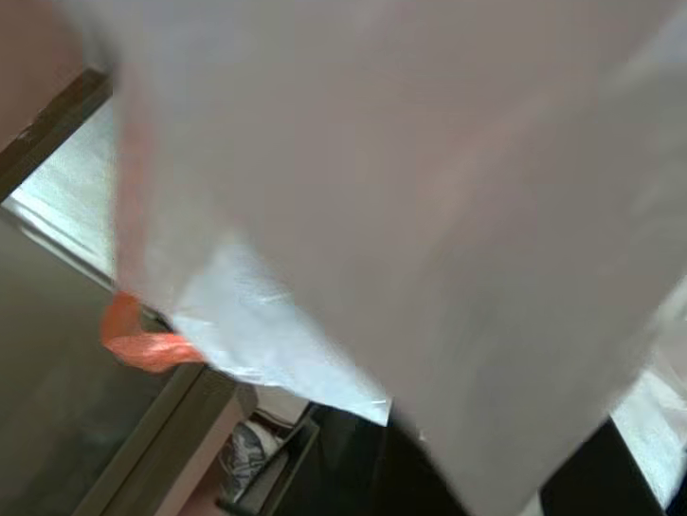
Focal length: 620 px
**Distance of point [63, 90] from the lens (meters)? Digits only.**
0.417

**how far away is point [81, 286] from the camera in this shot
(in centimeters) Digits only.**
105.7

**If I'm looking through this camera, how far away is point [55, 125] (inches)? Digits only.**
16.9

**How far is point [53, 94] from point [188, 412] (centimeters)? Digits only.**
80.9

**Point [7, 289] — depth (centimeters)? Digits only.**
98.9

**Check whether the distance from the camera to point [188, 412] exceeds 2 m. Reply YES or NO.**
NO

